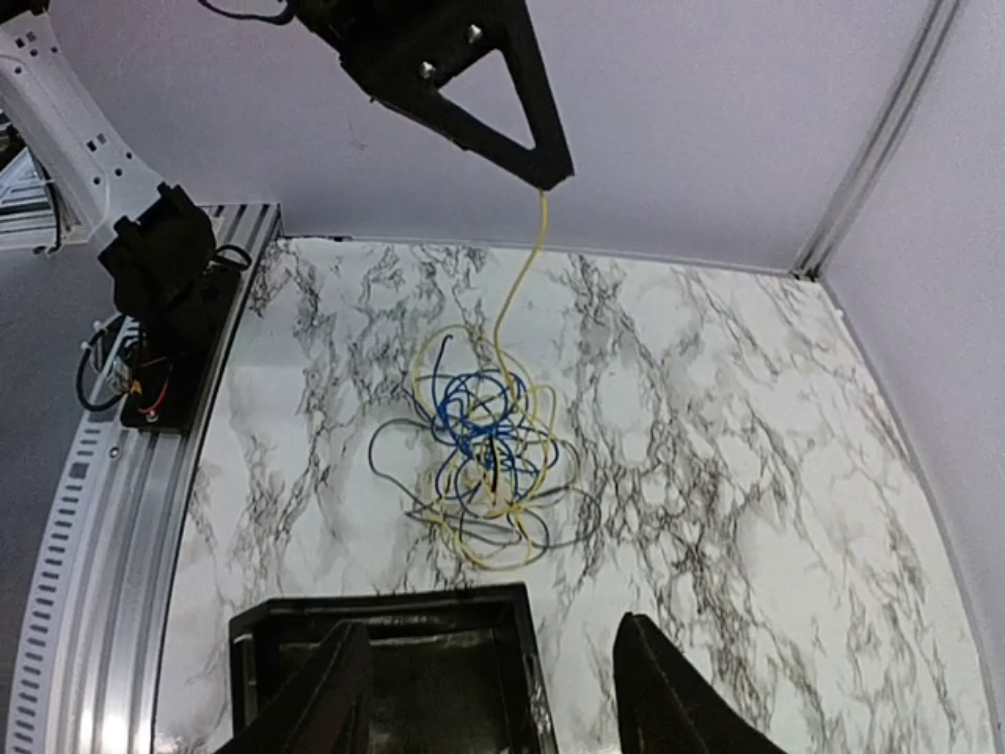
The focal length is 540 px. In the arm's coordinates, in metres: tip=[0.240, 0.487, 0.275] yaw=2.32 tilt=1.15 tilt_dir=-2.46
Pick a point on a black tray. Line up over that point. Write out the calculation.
Black tray: at (459, 687)
Spot straight below the gripper: (437, 717)
Error right in the picture ≈ 0.013 m
Error up in the picture ≈ 0.020 m
Picture right, in the arm's axes = (cos(yaw), sin(yaw)) = (cos(2.32), sin(2.32)) = (-0.681, 0.732)
Picture up, in the arm's axes = (-sin(yaw), cos(yaw)) = (-0.732, -0.681)
Move = error right × picture right + error up × picture up = 0.013 × (-0.681, 0.732) + 0.020 × (-0.732, -0.681) = (-0.023, -0.004) m
New position = tip + move = (0.240, 0.487) + (-0.023, -0.004) = (0.217, 0.483) m
Distance to move = √((-0.023)² + (-0.004)²) = 0.023 m
Lined up before the move (within 0.02 m)? 0.023 ≥ 0.02, so no
